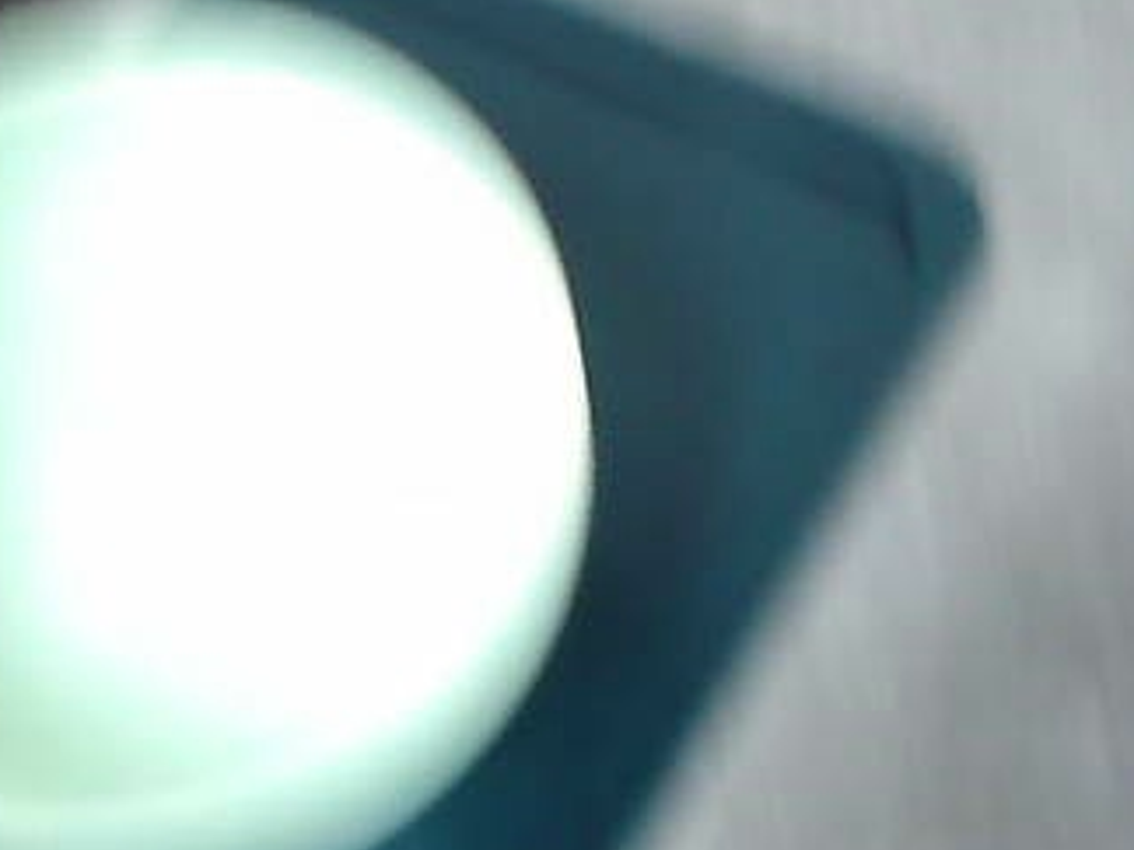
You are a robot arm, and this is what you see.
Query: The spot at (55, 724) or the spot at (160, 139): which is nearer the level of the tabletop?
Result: The spot at (55, 724)
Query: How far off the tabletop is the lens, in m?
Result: Approximately 0.263 m
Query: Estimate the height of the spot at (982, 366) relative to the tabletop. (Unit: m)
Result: Approximately 0.000 m
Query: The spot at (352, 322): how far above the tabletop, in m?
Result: Approximately 0.033 m
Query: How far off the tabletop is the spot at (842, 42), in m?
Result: Approximately 0.000 m
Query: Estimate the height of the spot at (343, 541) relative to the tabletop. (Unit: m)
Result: Approximately 0.024 m
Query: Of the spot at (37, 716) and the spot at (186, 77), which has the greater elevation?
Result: The spot at (186, 77)
